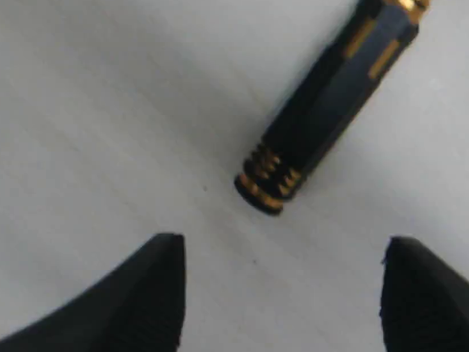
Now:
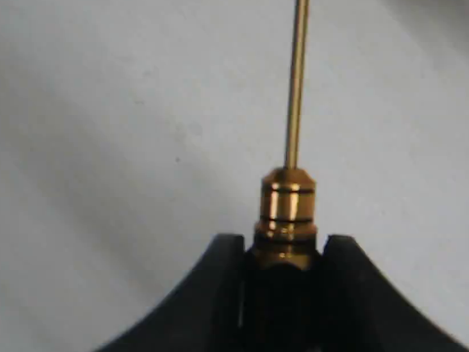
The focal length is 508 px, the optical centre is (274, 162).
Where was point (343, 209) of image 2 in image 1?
[443, 22]
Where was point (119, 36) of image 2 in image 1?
out of view
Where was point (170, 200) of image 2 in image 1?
[158, 16]
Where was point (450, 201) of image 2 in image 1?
out of view
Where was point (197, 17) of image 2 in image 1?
out of view
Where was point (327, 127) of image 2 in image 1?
out of view
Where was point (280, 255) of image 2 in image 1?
on the gripper
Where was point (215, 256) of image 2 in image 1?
on the gripper
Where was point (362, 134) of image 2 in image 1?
out of view
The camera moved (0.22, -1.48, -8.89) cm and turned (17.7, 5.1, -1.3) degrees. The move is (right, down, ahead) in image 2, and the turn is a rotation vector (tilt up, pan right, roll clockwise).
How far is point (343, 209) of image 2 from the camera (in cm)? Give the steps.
Same point in image 1: (443, 22)
Lens distortion: small
Without the rotation = (443, 22) rotated by (-17.7, -5.1, 1.3) degrees = (390, 187)
Parallax in x = 390 - 343 = 47 px
Pixels from centre = 390 - 274 = 116 px
Depth = (focal length × move right - pixels from centre × move ahead) / parallax = (508 × 0.22 - 116 × (-8.89)) / 47 = (111.76 - (-1031.24)) / 47 = 1143 / 47 = 24.3 cm
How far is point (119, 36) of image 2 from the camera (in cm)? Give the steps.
Same point in image 1: out of view, so can't triangulate
Depth by eye ≈ 24.1 cm
